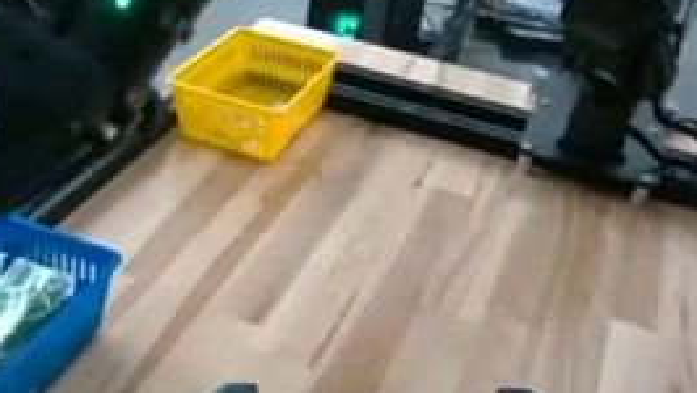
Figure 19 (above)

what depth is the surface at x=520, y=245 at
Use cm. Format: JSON {"result_cm": 69.7}
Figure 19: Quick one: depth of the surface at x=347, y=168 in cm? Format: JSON {"result_cm": 76.8}
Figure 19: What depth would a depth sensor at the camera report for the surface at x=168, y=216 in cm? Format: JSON {"result_cm": 66.9}
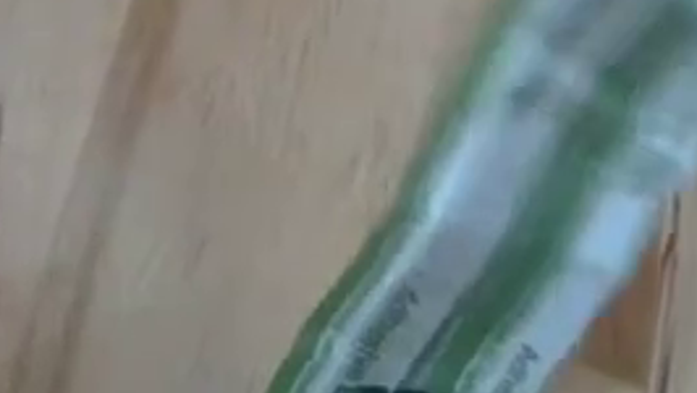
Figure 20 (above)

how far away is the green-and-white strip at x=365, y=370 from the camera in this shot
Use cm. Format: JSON {"result_cm": 9.9}
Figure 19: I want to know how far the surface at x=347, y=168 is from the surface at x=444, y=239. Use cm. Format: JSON {"result_cm": 12.5}
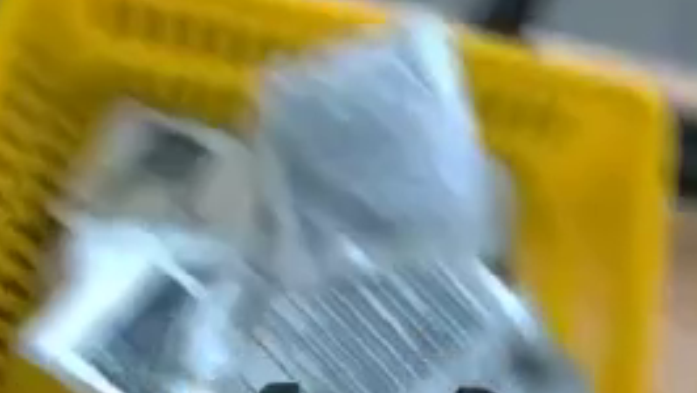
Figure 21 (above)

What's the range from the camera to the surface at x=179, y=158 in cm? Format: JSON {"result_cm": 22.9}
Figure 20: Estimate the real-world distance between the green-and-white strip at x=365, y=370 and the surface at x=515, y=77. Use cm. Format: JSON {"result_cm": 4.4}
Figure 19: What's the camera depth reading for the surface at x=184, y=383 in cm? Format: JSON {"result_cm": 51.3}
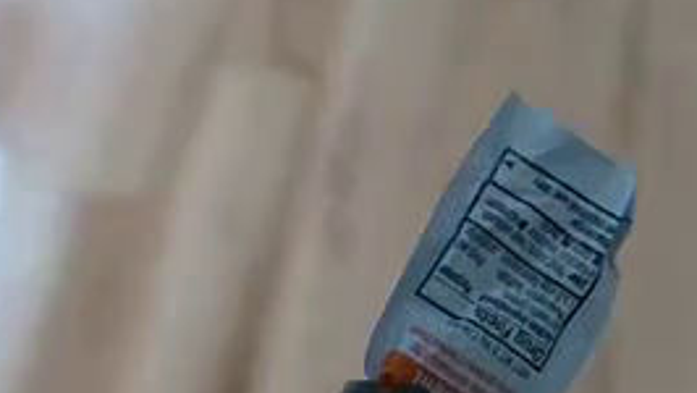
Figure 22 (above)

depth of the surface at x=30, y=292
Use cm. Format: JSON {"result_cm": 28.4}
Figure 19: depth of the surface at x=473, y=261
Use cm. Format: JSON {"result_cm": 66.9}
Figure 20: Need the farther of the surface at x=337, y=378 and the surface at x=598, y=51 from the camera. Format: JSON {"result": "surface at x=598, y=51"}
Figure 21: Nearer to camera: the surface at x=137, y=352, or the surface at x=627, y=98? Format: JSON {"result": "surface at x=137, y=352"}
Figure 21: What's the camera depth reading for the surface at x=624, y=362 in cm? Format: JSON {"result_cm": 18.4}
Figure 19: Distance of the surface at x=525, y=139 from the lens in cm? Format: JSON {"result_cm": 81.0}
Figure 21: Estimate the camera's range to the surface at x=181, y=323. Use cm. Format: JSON {"result_cm": 18.3}
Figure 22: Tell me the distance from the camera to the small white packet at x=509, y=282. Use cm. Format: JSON {"result_cm": 11.2}
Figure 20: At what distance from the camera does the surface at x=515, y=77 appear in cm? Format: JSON {"result_cm": 11.5}
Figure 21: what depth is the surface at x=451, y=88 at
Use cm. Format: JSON {"result_cm": 19.1}
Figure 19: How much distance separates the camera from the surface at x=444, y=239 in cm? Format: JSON {"result_cm": 69.0}
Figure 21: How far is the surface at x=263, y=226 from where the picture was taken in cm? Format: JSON {"result_cm": 20.5}
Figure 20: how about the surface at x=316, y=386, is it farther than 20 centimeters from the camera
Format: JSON {"result": false}
